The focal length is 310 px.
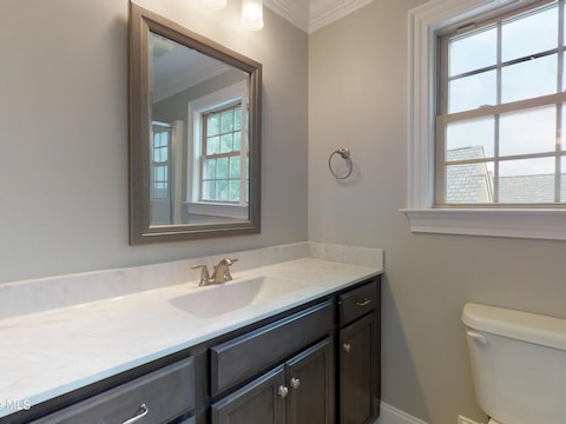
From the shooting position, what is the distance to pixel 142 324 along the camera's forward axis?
37.1 inches

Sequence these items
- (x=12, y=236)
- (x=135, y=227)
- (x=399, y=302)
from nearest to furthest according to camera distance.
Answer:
(x=12, y=236) → (x=135, y=227) → (x=399, y=302)

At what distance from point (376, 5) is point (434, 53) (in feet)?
1.41

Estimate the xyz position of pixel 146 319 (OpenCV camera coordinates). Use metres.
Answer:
(-0.40, 0.32, 0.98)

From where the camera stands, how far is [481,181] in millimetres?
1330

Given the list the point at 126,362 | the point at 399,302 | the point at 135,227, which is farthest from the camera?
the point at 399,302

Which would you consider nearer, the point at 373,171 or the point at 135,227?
the point at 135,227

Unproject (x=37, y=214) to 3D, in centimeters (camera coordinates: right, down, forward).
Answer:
(-77, 1, 108)

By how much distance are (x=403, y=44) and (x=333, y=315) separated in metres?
1.35

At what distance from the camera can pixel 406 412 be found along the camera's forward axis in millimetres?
1504

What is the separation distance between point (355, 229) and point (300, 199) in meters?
0.40

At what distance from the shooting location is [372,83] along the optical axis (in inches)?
63.8

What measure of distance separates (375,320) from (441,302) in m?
0.34

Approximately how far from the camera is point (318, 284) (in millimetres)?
1317

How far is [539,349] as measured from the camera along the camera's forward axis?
99 centimetres

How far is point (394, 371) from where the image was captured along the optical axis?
5.08 ft

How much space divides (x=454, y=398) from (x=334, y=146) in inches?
55.5

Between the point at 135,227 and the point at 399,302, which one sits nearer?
the point at 135,227

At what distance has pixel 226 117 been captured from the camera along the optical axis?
157 centimetres

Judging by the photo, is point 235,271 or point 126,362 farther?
point 235,271

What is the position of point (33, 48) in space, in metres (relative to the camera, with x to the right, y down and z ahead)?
(-0.76, -0.51, 1.06)

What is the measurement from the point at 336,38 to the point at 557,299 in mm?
1695

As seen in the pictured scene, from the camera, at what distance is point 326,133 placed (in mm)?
1841
